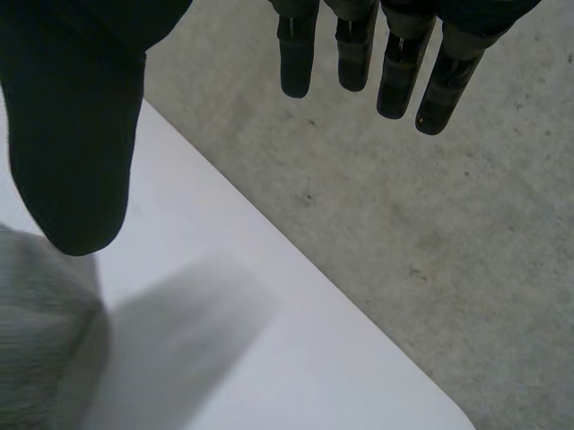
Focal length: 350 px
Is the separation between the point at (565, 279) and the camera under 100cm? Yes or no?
yes
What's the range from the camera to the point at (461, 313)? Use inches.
approx. 21.0in
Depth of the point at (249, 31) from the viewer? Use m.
approx. 0.562m
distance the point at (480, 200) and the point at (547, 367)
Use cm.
approx. 26.4cm
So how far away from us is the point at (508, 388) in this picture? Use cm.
approx. 52.8cm
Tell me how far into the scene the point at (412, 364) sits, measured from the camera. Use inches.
approx. 21.8in
